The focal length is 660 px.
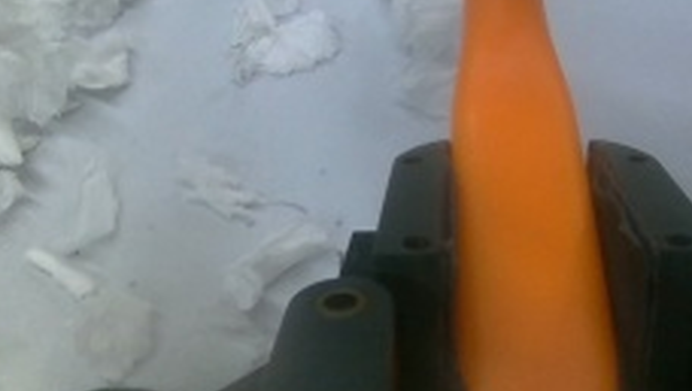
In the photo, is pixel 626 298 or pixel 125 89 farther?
pixel 125 89

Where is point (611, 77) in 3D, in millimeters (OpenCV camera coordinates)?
(79, -35, 186)

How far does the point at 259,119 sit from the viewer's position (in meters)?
0.212

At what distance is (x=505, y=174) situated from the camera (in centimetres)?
8.5

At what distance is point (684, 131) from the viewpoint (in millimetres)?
170

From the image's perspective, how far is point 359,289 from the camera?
2.92 inches

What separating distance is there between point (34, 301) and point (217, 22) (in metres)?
0.106

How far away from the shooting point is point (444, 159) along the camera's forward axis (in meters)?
0.100

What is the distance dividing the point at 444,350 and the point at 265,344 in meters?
0.099

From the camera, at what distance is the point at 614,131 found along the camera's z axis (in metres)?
0.177

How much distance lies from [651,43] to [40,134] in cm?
19.6

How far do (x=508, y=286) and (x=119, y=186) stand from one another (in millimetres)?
158

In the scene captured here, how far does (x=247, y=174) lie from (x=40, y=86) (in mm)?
88

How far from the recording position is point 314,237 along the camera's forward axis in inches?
7.27

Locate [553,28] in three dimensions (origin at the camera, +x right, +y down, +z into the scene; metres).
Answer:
(0.066, -0.053, 0.201)

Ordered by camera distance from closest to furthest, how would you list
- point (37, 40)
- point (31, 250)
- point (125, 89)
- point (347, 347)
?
point (347, 347) → point (31, 250) → point (125, 89) → point (37, 40)

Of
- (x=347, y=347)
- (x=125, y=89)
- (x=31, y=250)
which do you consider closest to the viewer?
(x=347, y=347)

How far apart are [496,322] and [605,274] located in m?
0.017

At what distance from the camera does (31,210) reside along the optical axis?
0.710 ft

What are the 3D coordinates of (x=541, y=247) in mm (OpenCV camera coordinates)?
(25, 7, 82)

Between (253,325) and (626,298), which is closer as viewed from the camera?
(626,298)

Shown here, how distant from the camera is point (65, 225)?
0.688ft

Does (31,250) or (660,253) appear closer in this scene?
(660,253)
